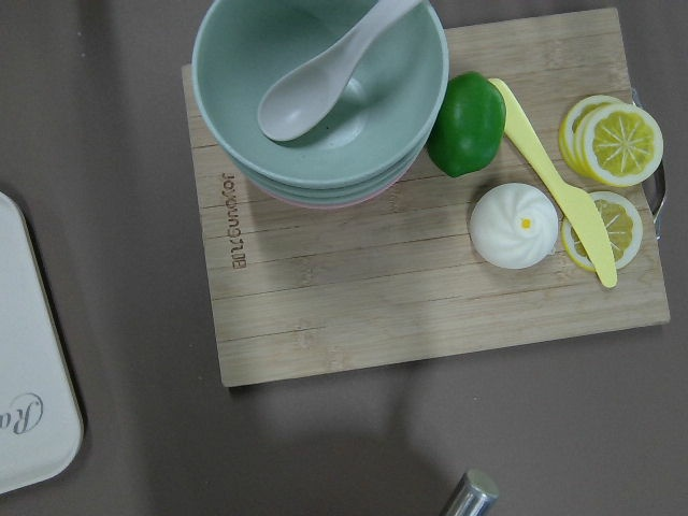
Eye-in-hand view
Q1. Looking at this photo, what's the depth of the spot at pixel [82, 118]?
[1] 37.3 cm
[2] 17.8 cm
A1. [1] 37.3 cm

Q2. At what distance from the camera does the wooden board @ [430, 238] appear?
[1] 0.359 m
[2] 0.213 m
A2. [1] 0.359 m

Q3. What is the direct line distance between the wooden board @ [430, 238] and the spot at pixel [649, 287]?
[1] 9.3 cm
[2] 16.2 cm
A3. [2] 16.2 cm

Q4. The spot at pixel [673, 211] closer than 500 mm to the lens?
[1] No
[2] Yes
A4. [2] Yes

